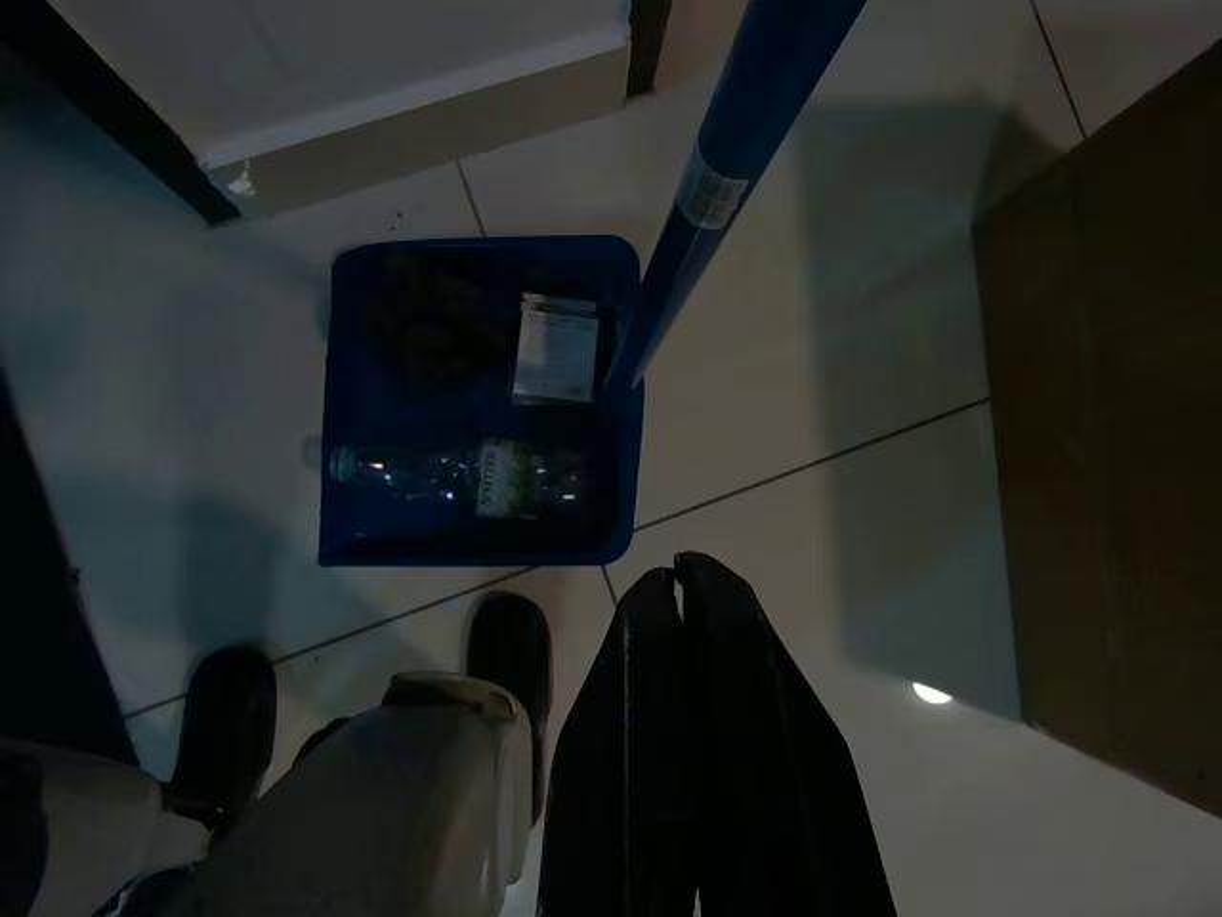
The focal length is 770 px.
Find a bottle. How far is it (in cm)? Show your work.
Pixel: (503, 478)
Edge pixels: (333, 479), (585, 479)
Span in pixels = 585 − 333 = 252 px
Physical span ≈ 20.0 cm
Depth = focal length × physical span / span in pixels = 770 × 20.0 / 252 = 61.1 cm
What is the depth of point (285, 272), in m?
0.661
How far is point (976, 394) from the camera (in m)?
0.708
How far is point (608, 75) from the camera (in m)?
0.622
